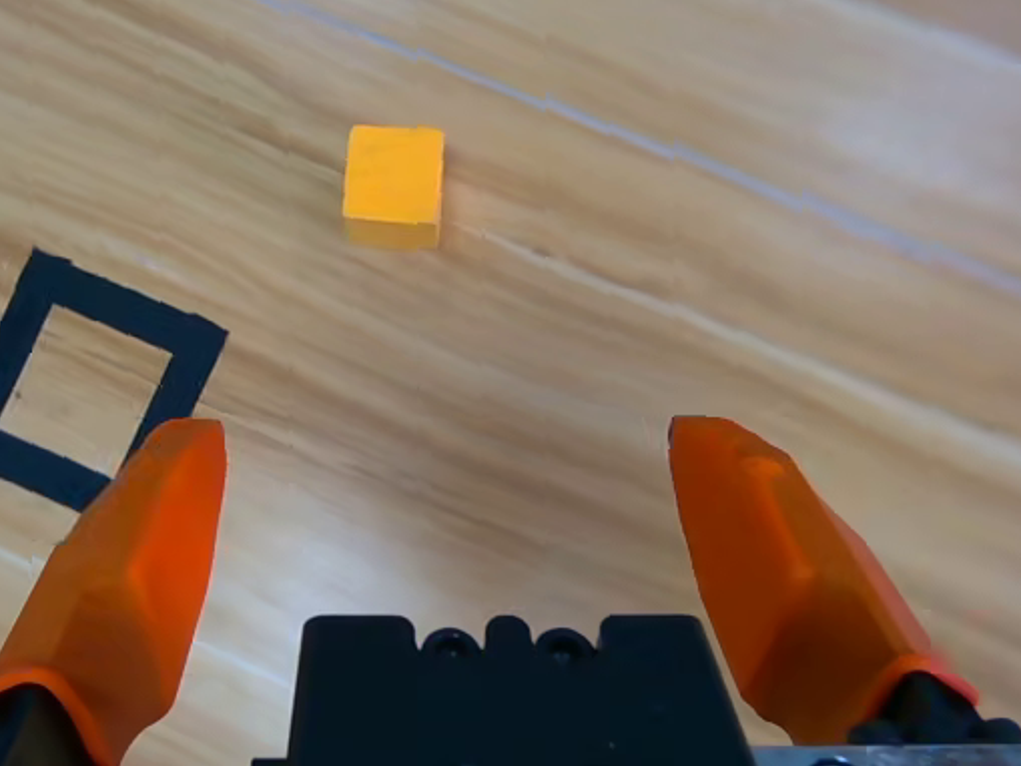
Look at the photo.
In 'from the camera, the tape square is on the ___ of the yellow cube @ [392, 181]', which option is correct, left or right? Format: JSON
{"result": "left"}
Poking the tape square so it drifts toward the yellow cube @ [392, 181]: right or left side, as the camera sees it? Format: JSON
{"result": "left"}
